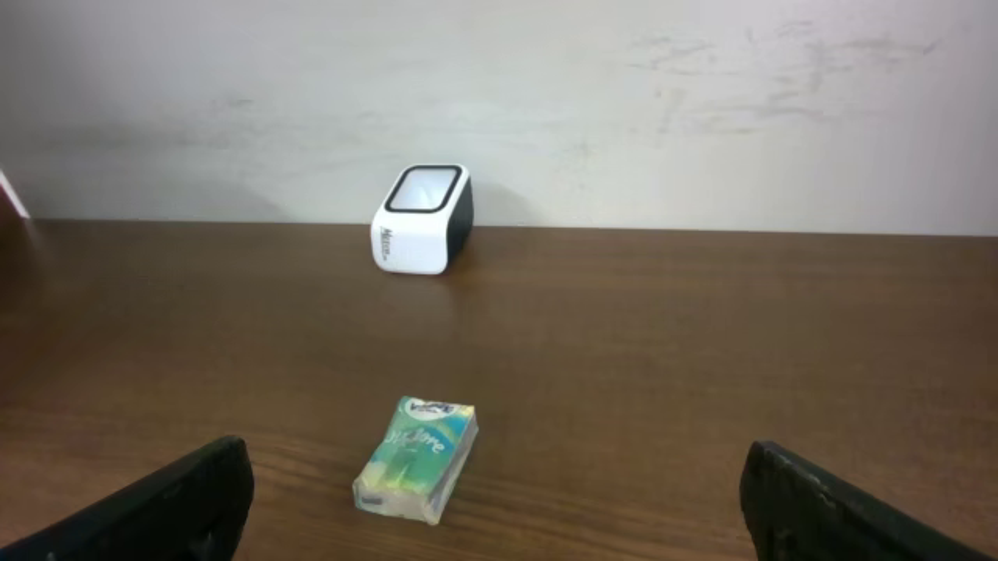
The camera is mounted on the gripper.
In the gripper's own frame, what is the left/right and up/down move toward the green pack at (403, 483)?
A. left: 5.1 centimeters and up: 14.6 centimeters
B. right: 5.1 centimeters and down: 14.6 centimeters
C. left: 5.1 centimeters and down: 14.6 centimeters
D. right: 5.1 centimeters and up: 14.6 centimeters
C
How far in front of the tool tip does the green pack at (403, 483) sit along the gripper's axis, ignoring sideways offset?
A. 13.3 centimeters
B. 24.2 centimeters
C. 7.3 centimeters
A
